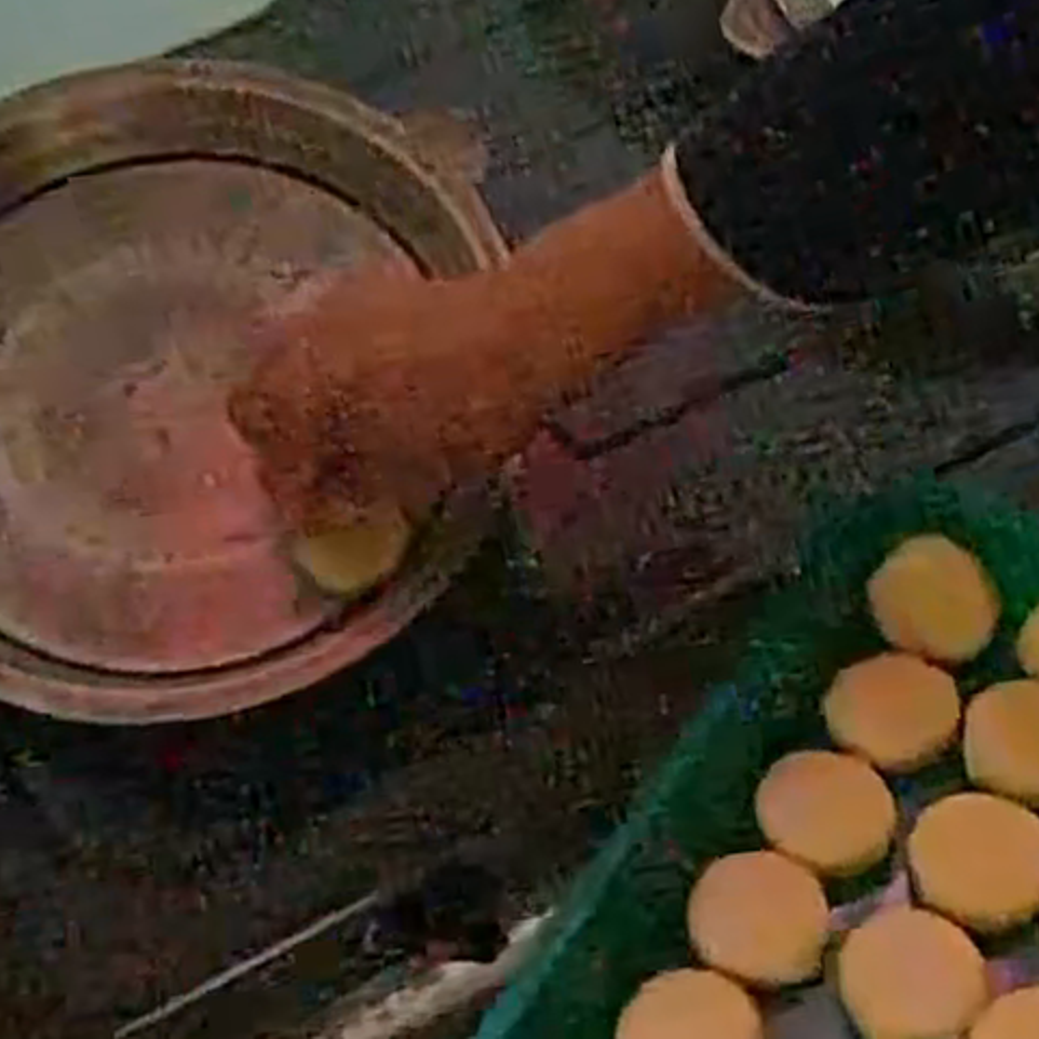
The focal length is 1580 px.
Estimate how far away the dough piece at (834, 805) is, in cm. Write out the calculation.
Opposite edges: (755, 812), (897, 812)
Actual span ~ 4.3 cm
Span in the image = 897 - 755 = 142 px
Depth = focal length * actual span / span in the image = 1580 * 4.3 / 142 = 47.8 cm
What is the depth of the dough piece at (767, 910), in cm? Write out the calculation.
Opposite edges: (686, 919), (830, 919)
Actual span ~ 4.1 cm
Span in the image = 830 - 686 = 144 px
Depth = focal length * actual span / span in the image = 1580 * 4.1 / 144 = 45.0 cm
